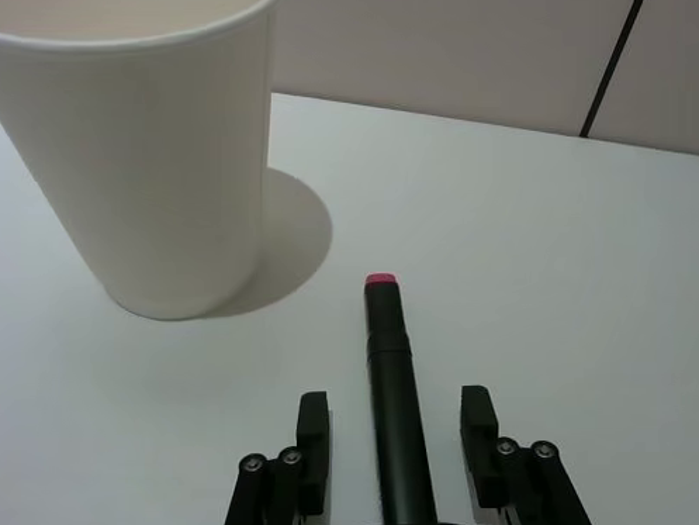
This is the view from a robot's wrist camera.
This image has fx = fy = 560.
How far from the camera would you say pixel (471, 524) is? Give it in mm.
170 mm.

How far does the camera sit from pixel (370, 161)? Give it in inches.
11.0 in.

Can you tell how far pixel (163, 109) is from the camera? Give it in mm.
148 mm.

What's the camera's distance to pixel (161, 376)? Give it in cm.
19.9 cm.

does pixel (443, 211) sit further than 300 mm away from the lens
No.

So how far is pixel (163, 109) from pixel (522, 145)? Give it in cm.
20.0 cm.

